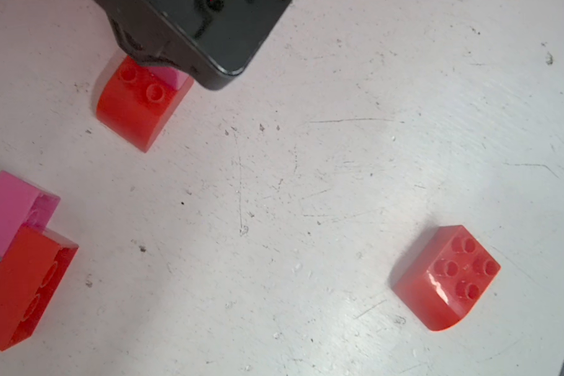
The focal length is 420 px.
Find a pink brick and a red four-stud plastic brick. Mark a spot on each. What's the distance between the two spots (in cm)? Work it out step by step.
Pink brick: at (17, 203), depth ≈ 18.5 cm
Red four-stud plastic brick: at (454, 268), depth ≈ 22.1 cm
Gap across the image ≈ 21.5 cm
Depth gap = 22.1 - 18.5 = 3.6 cm
Total distance = √(gap across the image² + depth gap²) = √(21.5² + 3.6²) = 21.8 cm
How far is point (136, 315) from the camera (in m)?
0.216
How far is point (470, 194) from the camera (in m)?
0.252
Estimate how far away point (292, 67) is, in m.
0.245
